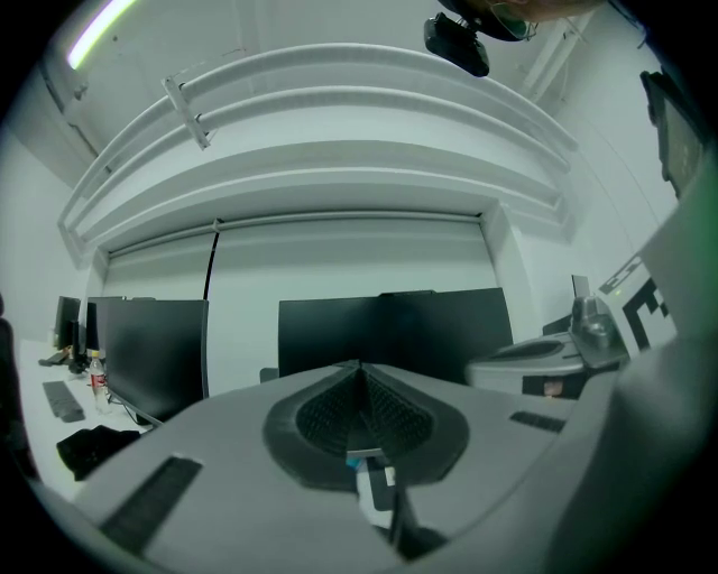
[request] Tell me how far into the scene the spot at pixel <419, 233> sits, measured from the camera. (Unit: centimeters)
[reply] The spot at pixel <419, 233> sits about 91.5 cm away.
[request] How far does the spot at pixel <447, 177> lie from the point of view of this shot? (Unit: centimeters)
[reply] That's 79.6 cm.
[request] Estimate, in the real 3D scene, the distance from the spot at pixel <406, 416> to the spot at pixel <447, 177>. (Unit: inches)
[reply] 43.1 in
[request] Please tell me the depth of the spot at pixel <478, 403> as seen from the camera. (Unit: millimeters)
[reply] Somewhere near 52 mm.
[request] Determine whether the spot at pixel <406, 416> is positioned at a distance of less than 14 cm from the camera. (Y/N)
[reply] Y.
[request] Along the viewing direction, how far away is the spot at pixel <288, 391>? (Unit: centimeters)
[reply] Its depth is about 6.7 cm.
